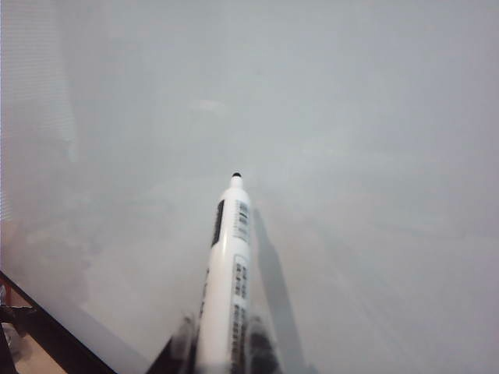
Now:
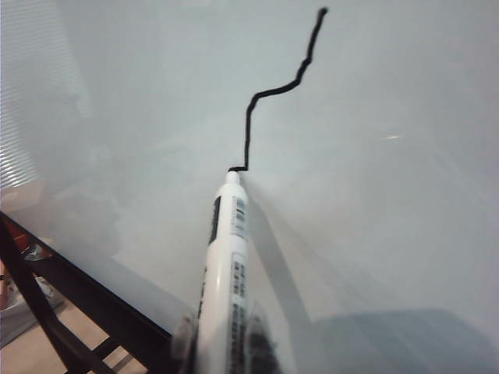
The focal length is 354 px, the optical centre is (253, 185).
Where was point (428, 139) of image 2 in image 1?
[361, 299]
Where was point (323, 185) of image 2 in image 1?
[297, 309]
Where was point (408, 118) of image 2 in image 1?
[350, 284]
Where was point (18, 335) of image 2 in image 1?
out of view
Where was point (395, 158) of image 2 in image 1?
[343, 305]
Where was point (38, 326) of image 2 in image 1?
out of view
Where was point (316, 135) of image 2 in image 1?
[295, 278]
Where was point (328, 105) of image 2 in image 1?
[304, 263]
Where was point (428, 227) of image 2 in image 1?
[362, 352]
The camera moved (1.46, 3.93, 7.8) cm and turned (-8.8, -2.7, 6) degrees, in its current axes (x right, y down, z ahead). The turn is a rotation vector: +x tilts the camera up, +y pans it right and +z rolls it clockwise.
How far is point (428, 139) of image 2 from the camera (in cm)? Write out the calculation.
Match in image 1: (361, 299)
Lens distortion: small
Without the rotation = (361, 299) rotated by (8.8, 2.7, -6) degrees = (384, 230)
Disparity in y = 230 − 139 = 91 px
Pixels from centre = 230 − 185 = 45 px
Depth = (focal length × move down − pixels from centre × move ahead) / disparity = (354 × 3.93 − 45 × 7.8) / 91 = (1391.22 − 351) / 91 = 1040.22 / 91 = 11.4 cm
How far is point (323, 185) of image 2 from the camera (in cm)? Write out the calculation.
Match in image 1: (297, 309)
Lens distortion: small
Without the rotation = (297, 309) rotated by (8.8, 2.7, -6) degrees = (322, 246)
Disparity in y = 246 − 185 = 61 px
Pixels from centre = 246 − 185 = 61 px
Depth = (focal length × move down − pixels from centre × move ahead) / disparity = (354 × 3.93 − 61 × 7.8) / 61 = (1391.22 − 475.8) / 61 = 915.42 / 61 = 15.0 cm
